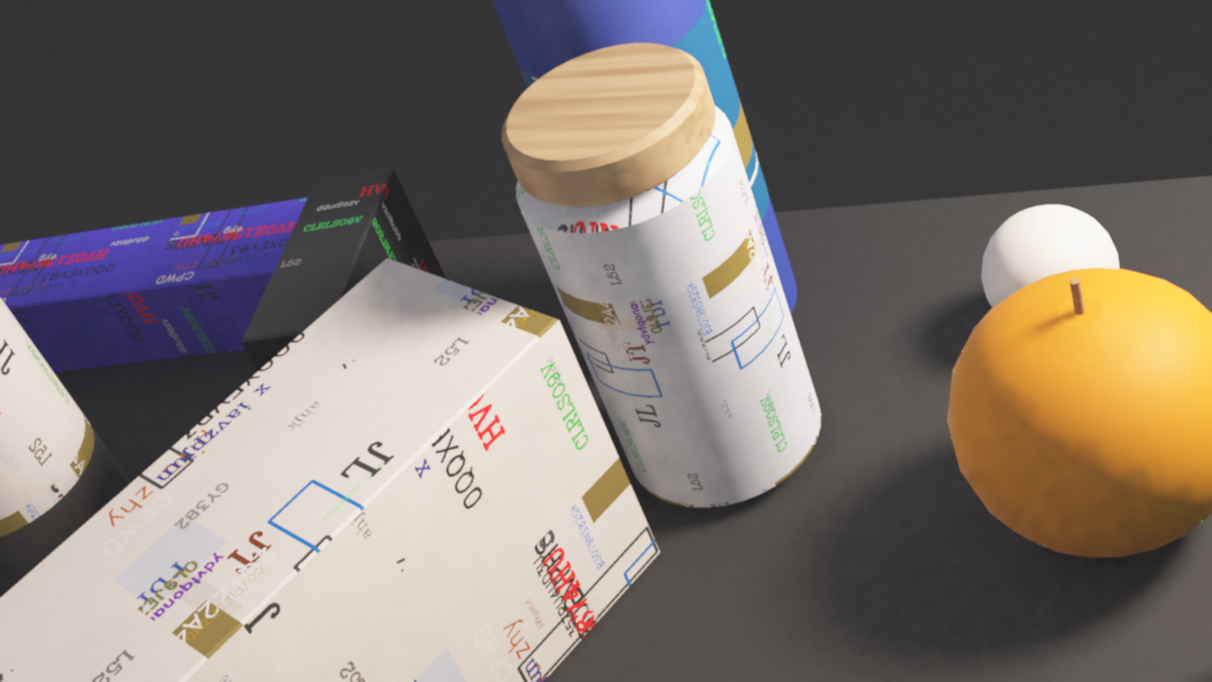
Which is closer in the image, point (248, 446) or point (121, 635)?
point (121, 635)

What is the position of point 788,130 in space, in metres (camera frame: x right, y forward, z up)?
(0.204, 1.835, 0.236)

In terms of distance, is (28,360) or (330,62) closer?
(28,360)

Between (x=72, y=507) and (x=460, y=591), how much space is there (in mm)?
171

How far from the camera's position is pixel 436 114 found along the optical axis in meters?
2.111

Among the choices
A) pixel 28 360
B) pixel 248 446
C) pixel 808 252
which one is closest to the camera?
pixel 248 446

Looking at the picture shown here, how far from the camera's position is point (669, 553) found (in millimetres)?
481

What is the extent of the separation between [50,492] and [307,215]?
0.394 ft

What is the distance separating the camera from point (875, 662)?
0.429 meters

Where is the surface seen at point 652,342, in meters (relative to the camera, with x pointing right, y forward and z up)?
(0.013, 0.440, 0.000)

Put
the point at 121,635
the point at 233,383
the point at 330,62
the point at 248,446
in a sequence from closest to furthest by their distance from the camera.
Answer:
the point at 121,635 < the point at 248,446 < the point at 233,383 < the point at 330,62

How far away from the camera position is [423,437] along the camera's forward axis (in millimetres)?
405

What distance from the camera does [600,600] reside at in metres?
0.467

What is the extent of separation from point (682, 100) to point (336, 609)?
15.2 centimetres

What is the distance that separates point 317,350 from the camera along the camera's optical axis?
1.465 ft

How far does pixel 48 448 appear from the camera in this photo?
1.702 feet

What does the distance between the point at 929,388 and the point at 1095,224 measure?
69mm

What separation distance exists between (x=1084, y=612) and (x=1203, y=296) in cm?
12.3

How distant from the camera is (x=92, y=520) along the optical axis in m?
0.421

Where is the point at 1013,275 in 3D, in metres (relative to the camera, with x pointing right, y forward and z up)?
(0.119, 0.477, 0.019)

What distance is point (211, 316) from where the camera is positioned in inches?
24.36

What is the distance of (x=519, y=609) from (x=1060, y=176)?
51.06 inches
